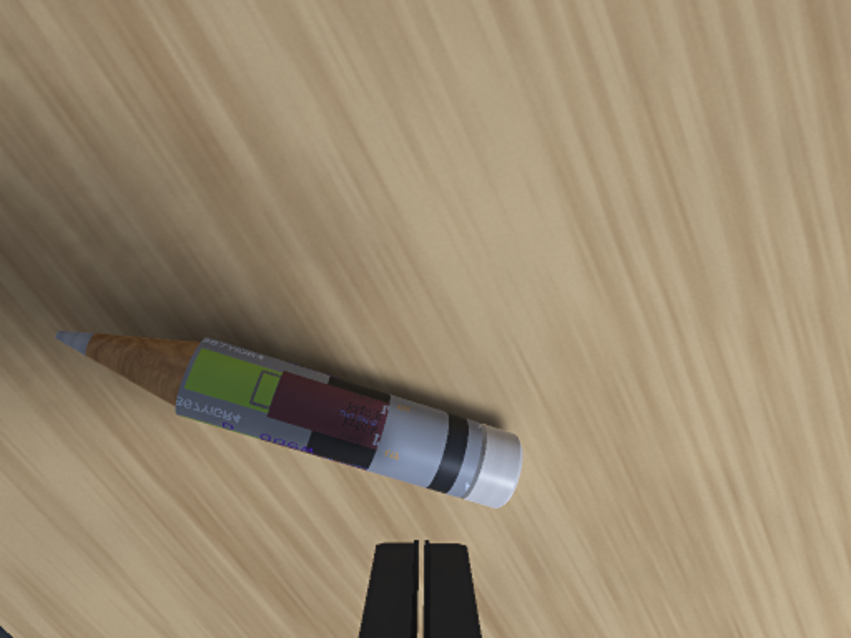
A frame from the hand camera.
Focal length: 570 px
Input: Robot, is the marker at (314, 412) under 2 centimetres from your finger tips?
1. No 2. Yes
Output: 1
Input: Q: how far are the fingertips from point (201, 123)?
1. 8.7 centimetres 2. 13.3 centimetres
Output: 1
Input: If I wanted my jaws lined up with point (477, 142), how far would I slide sideways?
Output: right by 1.0 centimetres
Input: how far is point (477, 142) in front of gripper along the direction its pointing
1. 9.2 centimetres 2. 20.0 centimetres 3. 4.2 centimetres
Output: 3
